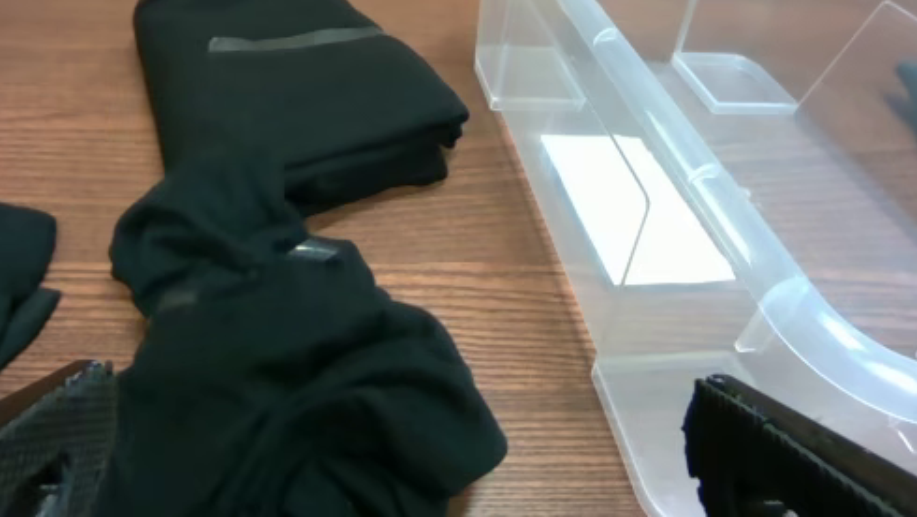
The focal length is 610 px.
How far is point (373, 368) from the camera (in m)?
0.20
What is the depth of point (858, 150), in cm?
41.6
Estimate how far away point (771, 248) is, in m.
0.14
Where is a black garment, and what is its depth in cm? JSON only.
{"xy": [294, 85], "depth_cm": 33.9}
